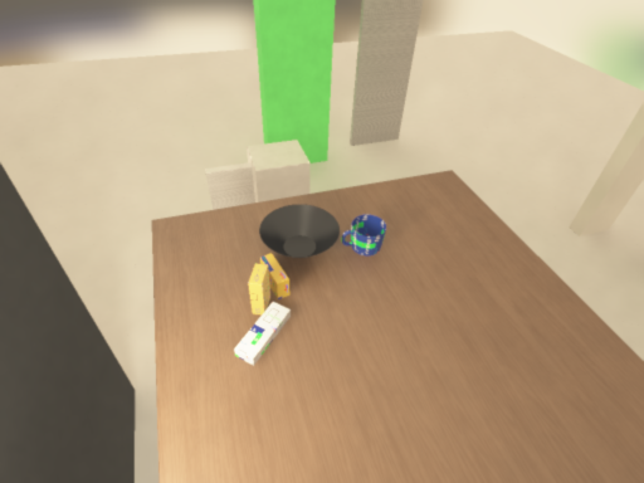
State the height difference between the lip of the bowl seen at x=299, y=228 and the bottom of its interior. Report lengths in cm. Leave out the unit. 6.2
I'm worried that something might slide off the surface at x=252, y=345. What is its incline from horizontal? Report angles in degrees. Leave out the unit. 1
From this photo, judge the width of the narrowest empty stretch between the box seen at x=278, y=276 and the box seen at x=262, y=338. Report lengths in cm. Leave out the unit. 2.7
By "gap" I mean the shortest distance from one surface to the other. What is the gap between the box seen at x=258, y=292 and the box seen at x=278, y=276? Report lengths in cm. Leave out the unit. 1.0
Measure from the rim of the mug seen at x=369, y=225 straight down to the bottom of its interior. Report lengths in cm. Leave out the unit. 6.8
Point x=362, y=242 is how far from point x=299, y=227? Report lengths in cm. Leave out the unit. 19.0
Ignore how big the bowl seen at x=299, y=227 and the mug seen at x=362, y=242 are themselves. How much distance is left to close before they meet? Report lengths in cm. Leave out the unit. 1.2
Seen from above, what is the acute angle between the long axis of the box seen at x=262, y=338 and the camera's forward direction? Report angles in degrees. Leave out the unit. 27
